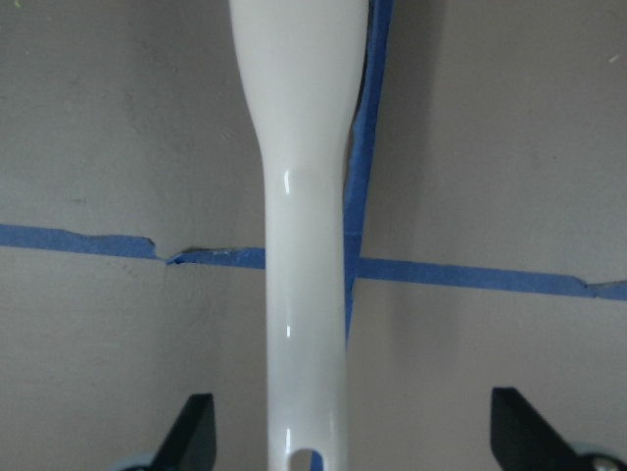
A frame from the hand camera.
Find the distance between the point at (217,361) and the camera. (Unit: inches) It's roughly 8.5 in from the lens.
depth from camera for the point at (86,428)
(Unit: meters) That's 0.228 m.
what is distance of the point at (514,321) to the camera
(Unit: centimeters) 21.0 cm or so.
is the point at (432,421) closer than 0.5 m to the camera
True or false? True
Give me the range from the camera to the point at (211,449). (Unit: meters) About 0.140 m from the camera.
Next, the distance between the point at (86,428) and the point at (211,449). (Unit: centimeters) The distance is about 12.4 cm.
